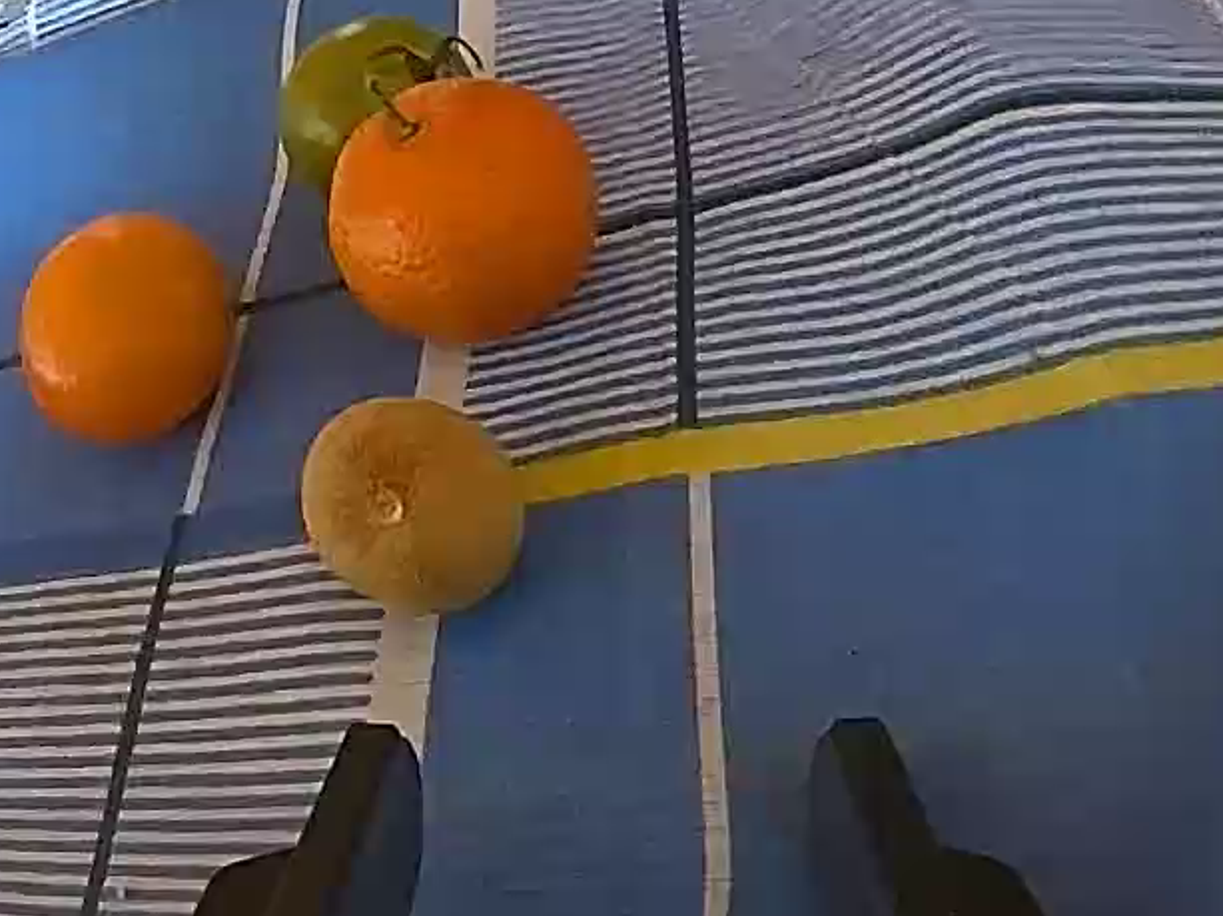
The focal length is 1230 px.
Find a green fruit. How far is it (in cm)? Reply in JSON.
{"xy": [344, 74], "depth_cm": 19.1}
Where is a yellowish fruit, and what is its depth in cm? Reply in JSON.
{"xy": [411, 497], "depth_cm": 14.1}
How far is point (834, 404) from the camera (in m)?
0.154
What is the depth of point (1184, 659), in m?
0.118
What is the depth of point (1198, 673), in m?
0.116
